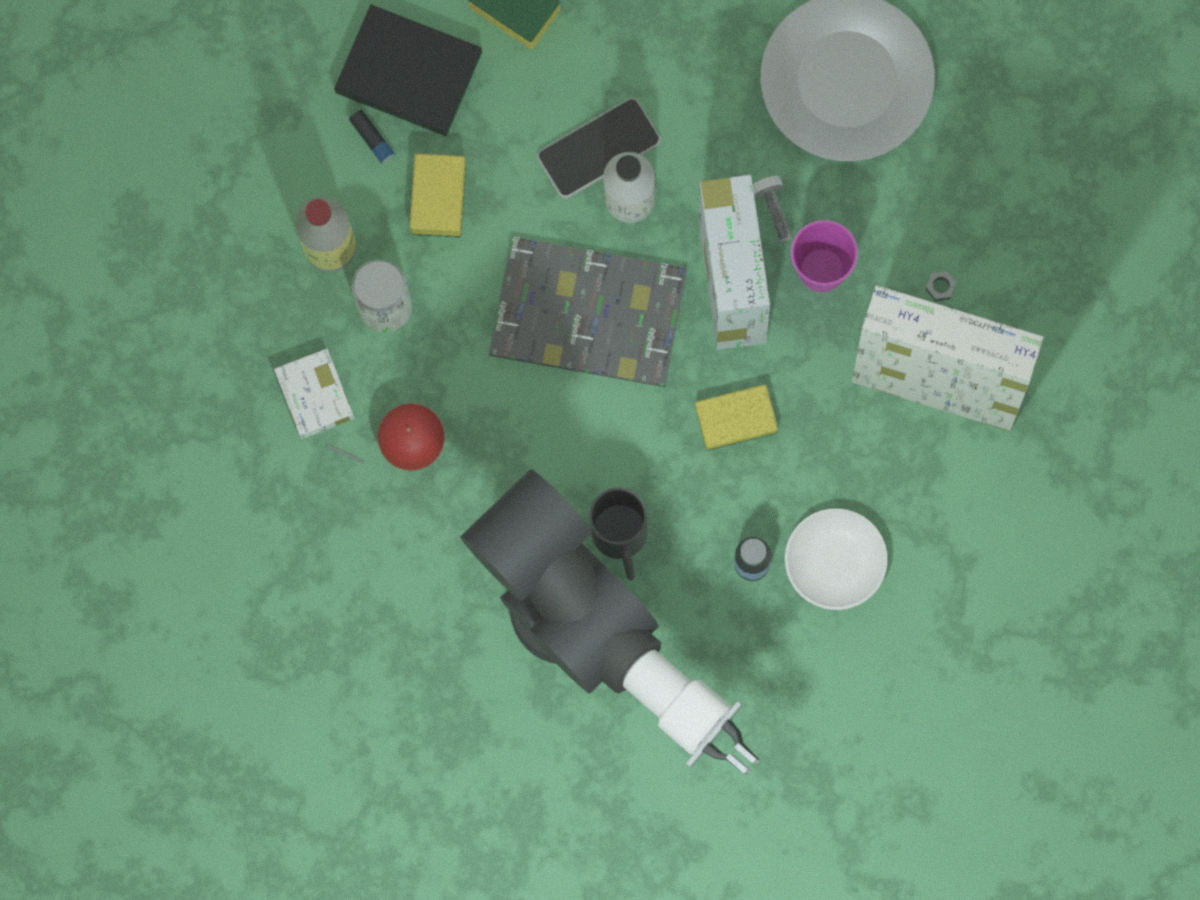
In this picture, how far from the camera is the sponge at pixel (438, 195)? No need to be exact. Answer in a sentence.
That's 5.3 metres.
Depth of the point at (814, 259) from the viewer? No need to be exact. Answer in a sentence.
The point at (814, 259) sits about 5.3 metres away.
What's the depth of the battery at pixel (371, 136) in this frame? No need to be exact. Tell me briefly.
Maybe 5.4 metres.
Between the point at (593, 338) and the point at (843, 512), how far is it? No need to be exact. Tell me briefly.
Approximately 0.4 metres.
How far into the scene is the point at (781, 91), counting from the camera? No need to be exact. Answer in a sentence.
The depth is 5.4 metres.
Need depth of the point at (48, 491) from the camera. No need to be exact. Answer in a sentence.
The depth is 5.3 metres.
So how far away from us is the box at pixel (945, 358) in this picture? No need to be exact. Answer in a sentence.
It's 5.0 metres away.
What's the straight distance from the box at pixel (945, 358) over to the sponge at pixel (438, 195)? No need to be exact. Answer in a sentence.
My estimate is 0.7 metres.
